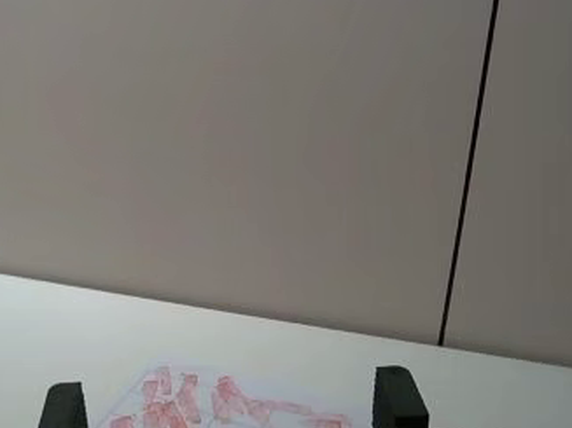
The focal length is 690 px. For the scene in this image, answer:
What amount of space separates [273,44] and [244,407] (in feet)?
1.017

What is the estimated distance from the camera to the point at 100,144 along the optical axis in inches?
26.40

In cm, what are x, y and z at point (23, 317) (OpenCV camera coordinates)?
(-26.2, 10.3, 66.5)

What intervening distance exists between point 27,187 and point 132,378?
25.2 cm

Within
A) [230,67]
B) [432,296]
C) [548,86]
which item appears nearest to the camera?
[548,86]

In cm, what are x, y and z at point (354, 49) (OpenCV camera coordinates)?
(5.6, -13.9, 59.2)

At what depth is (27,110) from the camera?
2.207 feet

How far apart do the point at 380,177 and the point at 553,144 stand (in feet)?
0.467

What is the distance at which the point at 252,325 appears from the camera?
0.683 meters

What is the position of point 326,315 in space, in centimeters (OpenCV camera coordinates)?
(3.9, 10.0, 69.1)

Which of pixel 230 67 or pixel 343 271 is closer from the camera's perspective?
pixel 230 67

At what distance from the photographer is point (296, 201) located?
2.143ft

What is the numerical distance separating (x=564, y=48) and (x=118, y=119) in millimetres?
392

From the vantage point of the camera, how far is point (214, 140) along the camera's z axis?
64.7cm

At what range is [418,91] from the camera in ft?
1.955

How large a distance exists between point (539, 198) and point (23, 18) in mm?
497

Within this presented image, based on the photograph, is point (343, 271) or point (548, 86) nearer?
point (548, 86)

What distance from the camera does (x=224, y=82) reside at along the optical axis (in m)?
0.624

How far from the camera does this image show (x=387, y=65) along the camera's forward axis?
59.2cm

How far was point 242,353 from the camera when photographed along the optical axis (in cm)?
63.4

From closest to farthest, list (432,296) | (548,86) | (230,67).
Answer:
(548,86) → (230,67) → (432,296)

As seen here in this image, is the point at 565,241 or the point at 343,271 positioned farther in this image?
the point at 343,271

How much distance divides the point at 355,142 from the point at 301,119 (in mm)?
52
